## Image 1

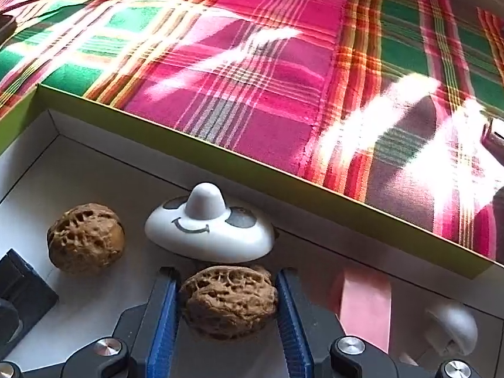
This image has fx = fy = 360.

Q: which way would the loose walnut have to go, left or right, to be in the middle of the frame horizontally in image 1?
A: Right.
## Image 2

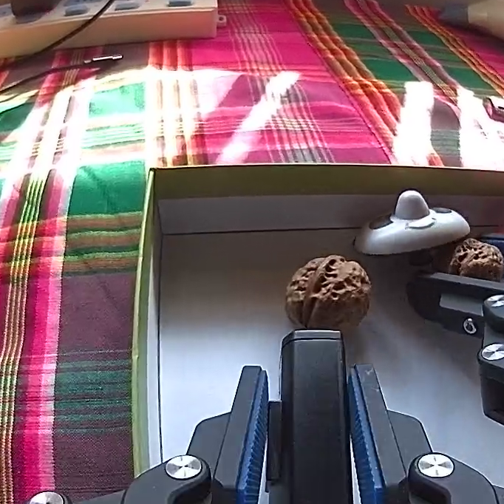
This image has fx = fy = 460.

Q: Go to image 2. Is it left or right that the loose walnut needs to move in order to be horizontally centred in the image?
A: Left.
